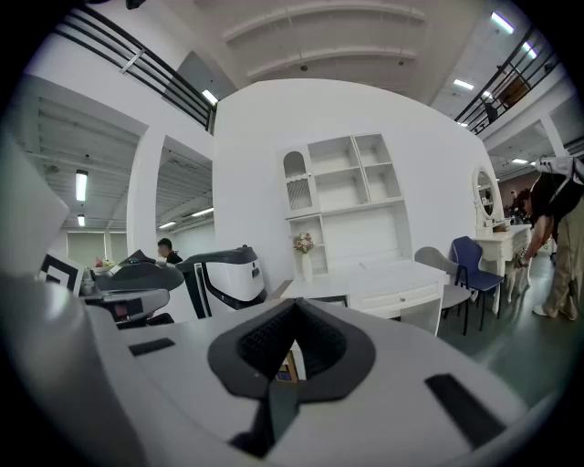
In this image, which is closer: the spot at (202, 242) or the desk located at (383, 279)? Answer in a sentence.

It's the desk located at (383, 279).

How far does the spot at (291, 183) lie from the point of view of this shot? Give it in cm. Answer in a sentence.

That's 112.0 cm.

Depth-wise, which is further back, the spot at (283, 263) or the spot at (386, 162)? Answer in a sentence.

It would be the spot at (283, 263).

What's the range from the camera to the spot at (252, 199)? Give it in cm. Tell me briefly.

148.0 cm, roughly.

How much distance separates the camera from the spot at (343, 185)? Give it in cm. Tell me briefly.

Maybe 126.9 cm.

